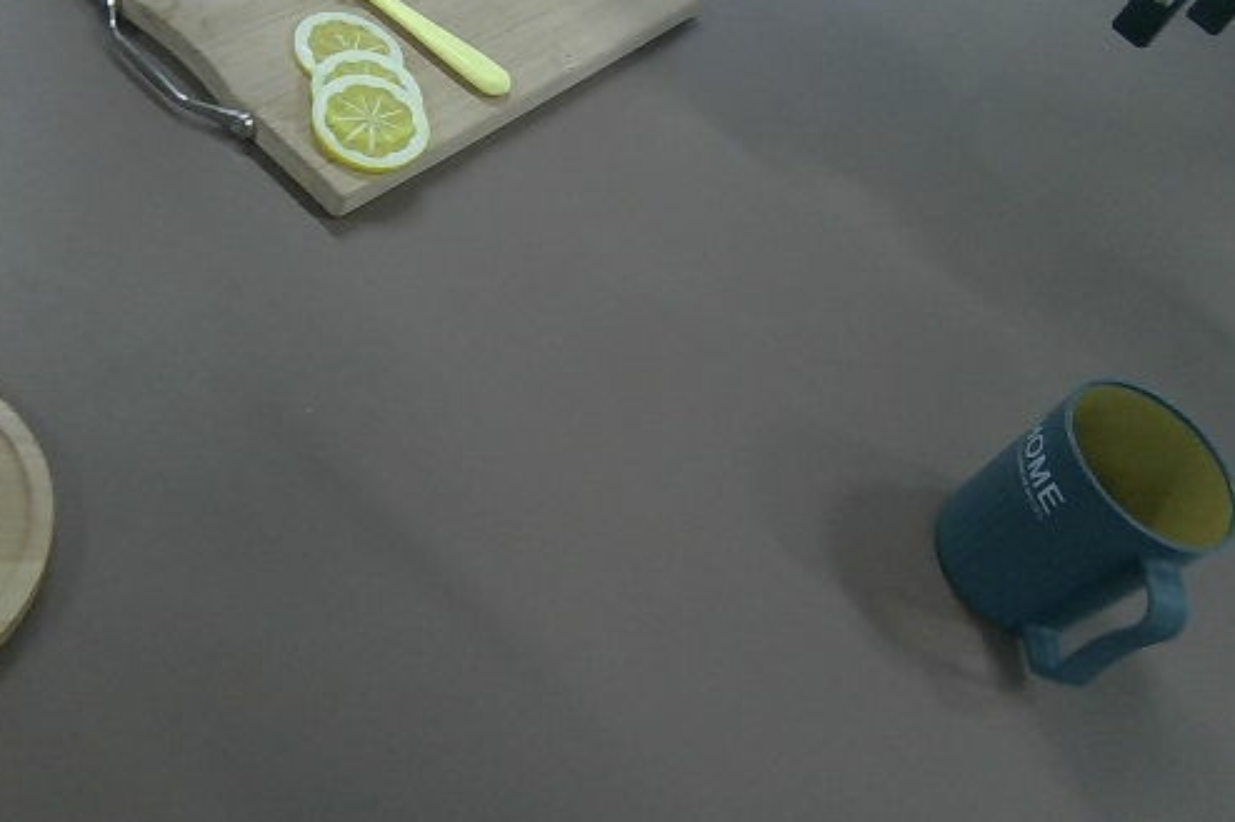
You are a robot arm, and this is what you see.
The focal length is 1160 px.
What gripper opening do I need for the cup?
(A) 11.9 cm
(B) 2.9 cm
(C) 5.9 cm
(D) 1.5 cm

A

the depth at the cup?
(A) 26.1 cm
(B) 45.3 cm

B

